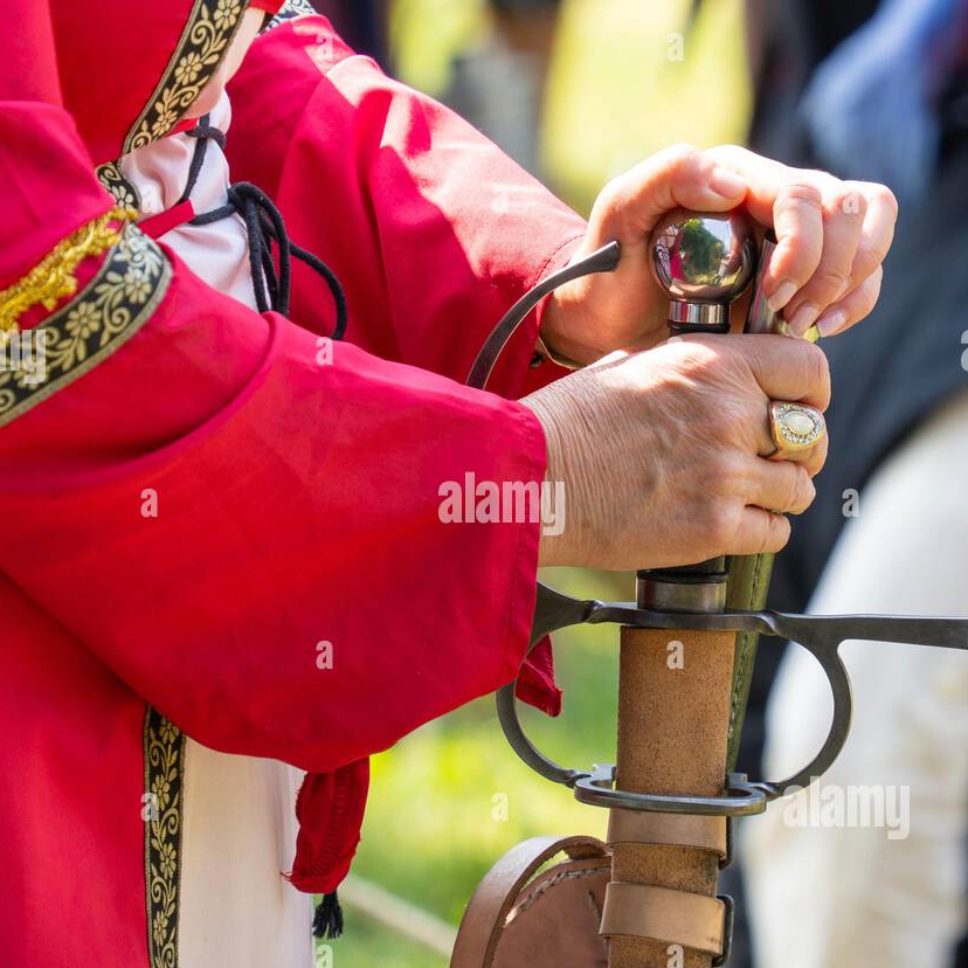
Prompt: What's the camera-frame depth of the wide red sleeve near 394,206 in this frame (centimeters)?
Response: ~124.0 cm

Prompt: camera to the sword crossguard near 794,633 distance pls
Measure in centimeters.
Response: ~107.0 cm

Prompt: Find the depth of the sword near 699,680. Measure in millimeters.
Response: ~1087 mm

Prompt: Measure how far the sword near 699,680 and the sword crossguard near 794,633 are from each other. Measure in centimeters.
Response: ~4.3 cm

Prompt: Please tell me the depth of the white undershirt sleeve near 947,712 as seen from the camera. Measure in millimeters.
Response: ~1791 mm

